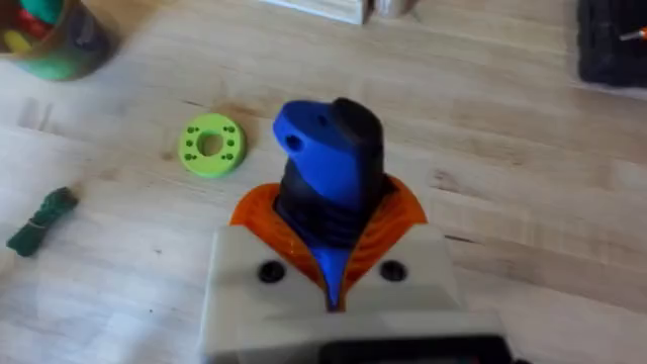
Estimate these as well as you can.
Which is closer to the camera if you compare the small black screw @ [273, 269] and the green disc @ [212, 125]?

the small black screw

Could you tell me the width of the green disc @ [212, 125] in millimetres?

91 mm

How far from the camera would you say the screwdriver @ [632, 35] is in millimetres?

503 mm

Taking depth into account, what's the distance between the screwdriver @ [632, 35] and the small black screw @ [273, 269] in millimetres?

612 mm

